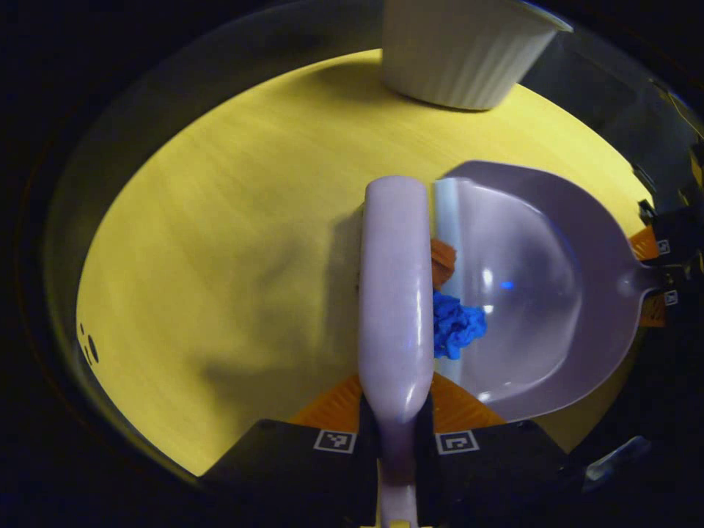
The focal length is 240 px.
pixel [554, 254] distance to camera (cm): 17
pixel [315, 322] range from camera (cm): 17
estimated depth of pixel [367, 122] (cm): 21
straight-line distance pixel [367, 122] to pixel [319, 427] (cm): 29
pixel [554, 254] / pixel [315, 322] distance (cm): 23
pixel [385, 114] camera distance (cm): 22
